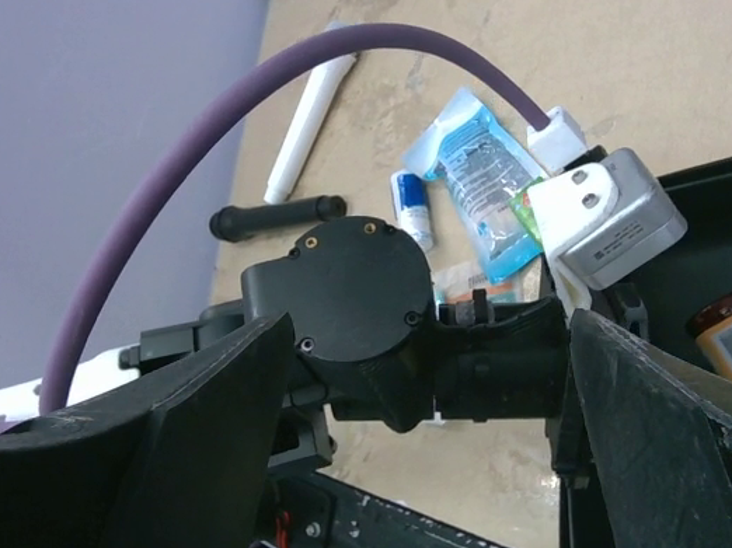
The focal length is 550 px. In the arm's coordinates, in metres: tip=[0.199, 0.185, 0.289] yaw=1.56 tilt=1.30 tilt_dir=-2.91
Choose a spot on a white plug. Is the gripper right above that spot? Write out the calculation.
White plug: pixel (560, 139)
Where the gripper would land: (719, 394)
Error right in the image ≈ 0.009 m (measured in the arm's xy plane; from this camera angle, the point appears left of the landing spot)
Error up in the image ≈ 0.084 m
Image right, in the arm's axes = (cos(yaw), sin(yaw)) = (cos(1.56), sin(1.56)) = (0.011, 1.000)
Image up, in the arm's axes = (-sin(yaw), cos(yaw)) = (-1.000, 0.011)
Move = error right * image right + error up * image up = 0.009 * (0.011, 1.000) + 0.084 * (-1.000, 0.011) = (-0.084, 0.010) m
New position = tip + move = (0.199, 0.185) + (-0.084, 0.010) = (0.115, 0.195) m
Length of the move = sqrt((-0.084)^2 + 0.010^2) = 0.085 m
Lined up (within 0.02 m)? 0.085 >= 0.02, so no
